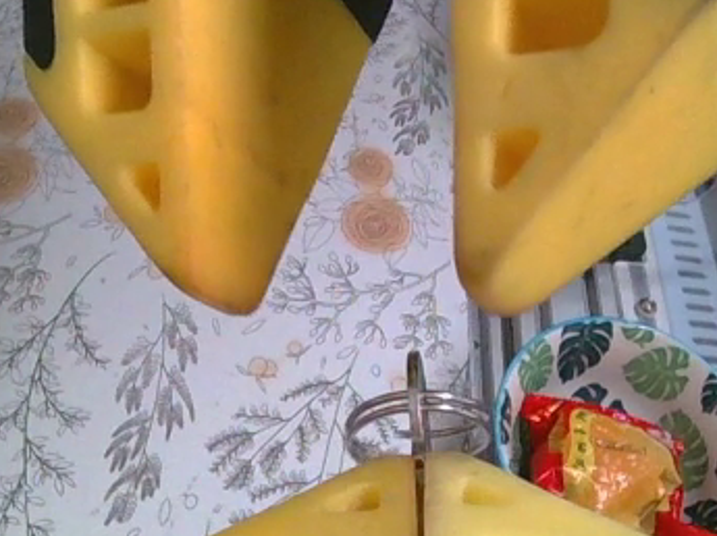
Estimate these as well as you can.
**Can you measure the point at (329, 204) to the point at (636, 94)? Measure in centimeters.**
about 39.0 centimetres

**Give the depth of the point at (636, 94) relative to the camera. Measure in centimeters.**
about 7.1 centimetres

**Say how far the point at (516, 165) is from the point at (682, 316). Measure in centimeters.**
about 41.1 centimetres

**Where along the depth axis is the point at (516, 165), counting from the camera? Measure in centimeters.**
about 7.8 centimetres

